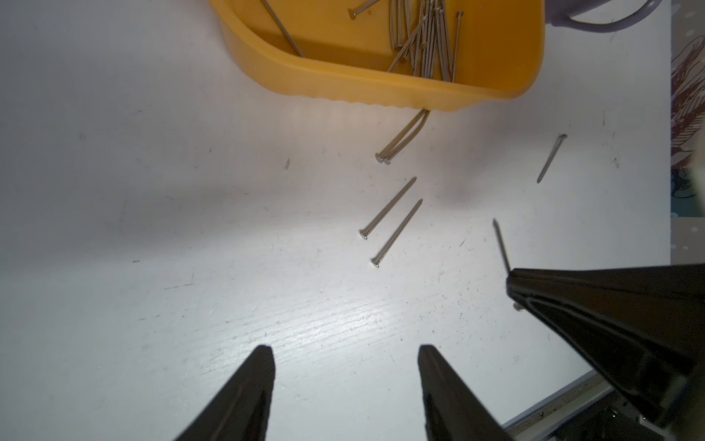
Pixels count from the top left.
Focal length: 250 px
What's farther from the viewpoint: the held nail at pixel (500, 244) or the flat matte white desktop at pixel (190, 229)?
The held nail lies farther out.
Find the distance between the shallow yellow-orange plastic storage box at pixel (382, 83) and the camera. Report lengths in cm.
Depth: 14cm.
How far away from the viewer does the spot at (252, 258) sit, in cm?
Looks like 18cm.
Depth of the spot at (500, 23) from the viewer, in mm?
I'd say 218mm.
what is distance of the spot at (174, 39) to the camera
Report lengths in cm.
About 16cm.
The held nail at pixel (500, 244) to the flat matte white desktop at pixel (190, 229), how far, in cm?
Roughly 30cm in a straight line.
